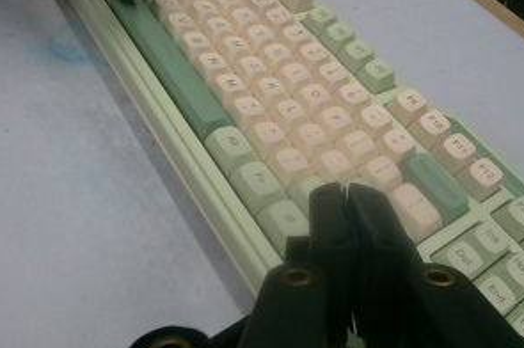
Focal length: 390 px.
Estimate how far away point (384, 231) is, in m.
0.085
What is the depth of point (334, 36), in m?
0.236
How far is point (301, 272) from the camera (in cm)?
7.5
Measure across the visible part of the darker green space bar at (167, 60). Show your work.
Physical span: about 1.8 cm
Edges: (153, 70), (181, 51)
Span in pixels = sqrt((181 - 153)^2 + (70 - 51)^2) = 34 px
